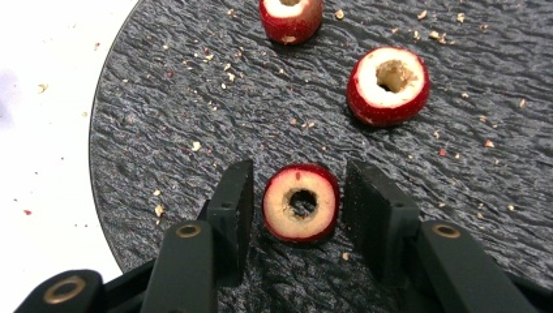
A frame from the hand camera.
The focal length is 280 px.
Tell me if point (284, 213) is nearer to the camera than 5 inches. Write 1 for yes and 0 for no.
=> 1
Say the depth of point (295, 223). Write numbers in words.
=> Four inches
Is point (376, 213) farther from the camera than point (286, 269), or is it the other way around?
=> Point (286, 269)
State how much farther from the camera point (68, 226) is than point (454, 228). Write numbers in words.
=> Three inches
Estimate how far from the lens point (41, 131) is. Write numbers in words.
=> Seven inches
Could you work out the distance between point (41, 131) and point (454, 228)? Write numbers in words.
=> Eight inches
